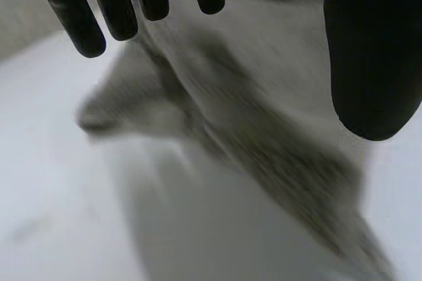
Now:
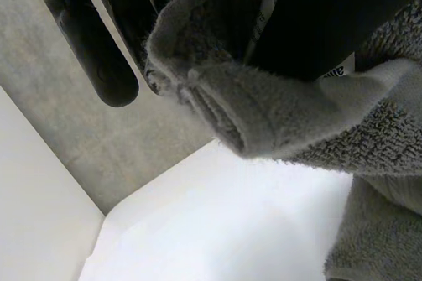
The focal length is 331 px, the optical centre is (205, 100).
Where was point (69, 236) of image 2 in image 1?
out of view
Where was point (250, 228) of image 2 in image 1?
[49, 100]
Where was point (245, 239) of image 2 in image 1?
[41, 108]
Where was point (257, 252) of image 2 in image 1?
[46, 116]
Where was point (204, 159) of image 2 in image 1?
[35, 53]
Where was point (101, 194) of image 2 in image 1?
out of view
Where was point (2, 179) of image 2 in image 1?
out of view
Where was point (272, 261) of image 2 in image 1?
[55, 120]
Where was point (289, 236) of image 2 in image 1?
[75, 101]
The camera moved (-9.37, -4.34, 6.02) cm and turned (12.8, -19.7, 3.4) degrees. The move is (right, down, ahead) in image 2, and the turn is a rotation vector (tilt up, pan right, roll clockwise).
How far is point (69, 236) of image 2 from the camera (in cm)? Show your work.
In image 1: out of view, so can't triangulate
Depth ≈ 55.8 cm
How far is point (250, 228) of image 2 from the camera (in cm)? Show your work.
In image 1: (49, 100)
Lens distortion: small
With the camera's turn undone = (49, 100) rotated by (-12.8, 19.7, -3.4) degrees = (173, 178)
Parallax in x = 173 - 250 = -77 px
Pixels from centre = 173 - 205 = -32 px
Depth = (focal length × move right - pixels from centre × move ahead) / parallax = (331 × (-9.37) - (-32) × 6.02) / (-77) = (-3101.47 - (-192.64)) / (-77) = -2908.83 / (-77) = 37.8 cm
